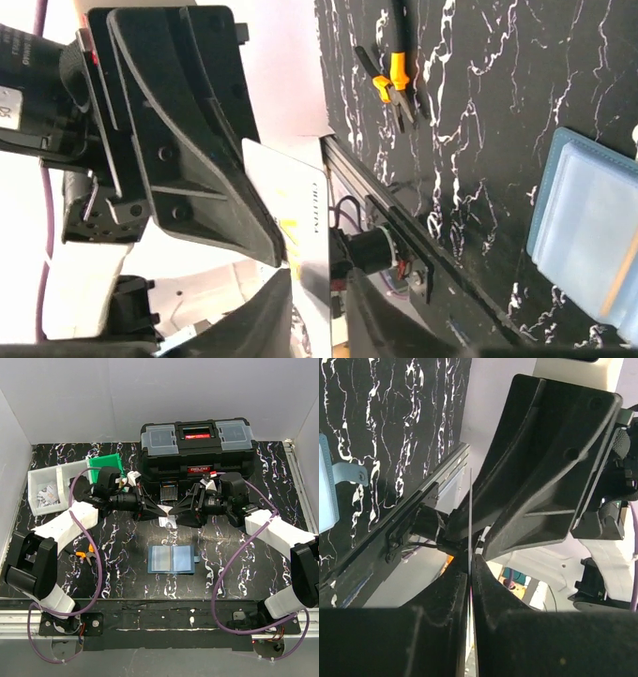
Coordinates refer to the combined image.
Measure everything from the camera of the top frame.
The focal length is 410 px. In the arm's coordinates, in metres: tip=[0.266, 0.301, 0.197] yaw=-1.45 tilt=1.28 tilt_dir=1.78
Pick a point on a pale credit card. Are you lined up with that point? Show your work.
Pale credit card: at (299, 202)
Going straight down, the gripper lands at: (318, 272)
Offset right in the picture ≈ -0.014 m
Offset up in the picture ≈ 0.026 m
Picture right, in the arm's axes = (cos(yaw), sin(yaw)) = (cos(-1.45), sin(-1.45)) = (0.121, -0.993)
Picture up, in the arm's axes = (-sin(yaw), cos(yaw)) = (0.993, 0.121)
Move = offset right * picture right + offset up * picture up = -0.014 * (0.121, -0.993) + 0.026 * (0.993, 0.121) = (0.024, 0.017) m
Goal = tip + move = (0.266, 0.301) + (0.024, 0.017) = (0.290, 0.318) m
Distance to move = sqrt(0.024^2 + 0.017^2) = 0.029 m
Lined up (within 0.02 m)? 0.029 >= 0.02, so no
